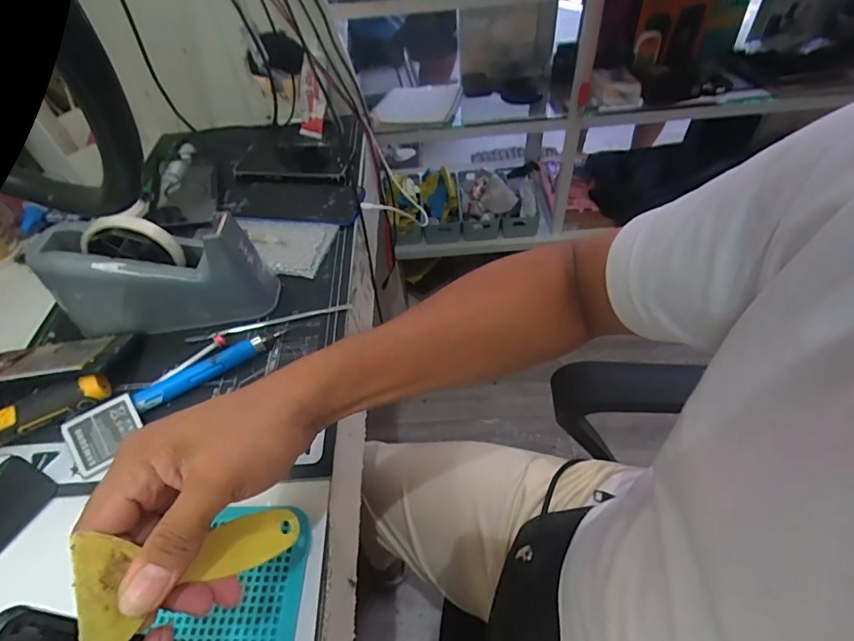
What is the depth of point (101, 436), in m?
0.39
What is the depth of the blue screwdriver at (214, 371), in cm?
43.4
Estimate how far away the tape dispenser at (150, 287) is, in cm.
46.0
